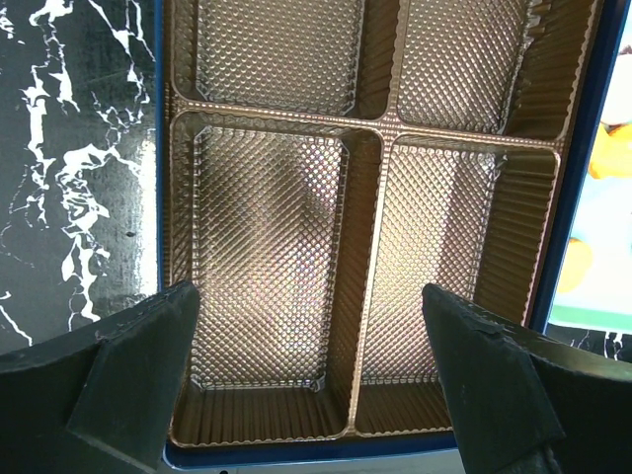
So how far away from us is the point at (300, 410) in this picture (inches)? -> roughly 9.4 inches
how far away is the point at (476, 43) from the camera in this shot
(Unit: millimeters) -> roughly 227 millimeters
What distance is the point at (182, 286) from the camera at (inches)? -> roughly 5.3 inches
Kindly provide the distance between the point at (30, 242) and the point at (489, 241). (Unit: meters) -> roughly 0.287 meters
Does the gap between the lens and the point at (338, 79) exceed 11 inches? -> no
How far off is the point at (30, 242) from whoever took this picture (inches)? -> roughly 8.9 inches
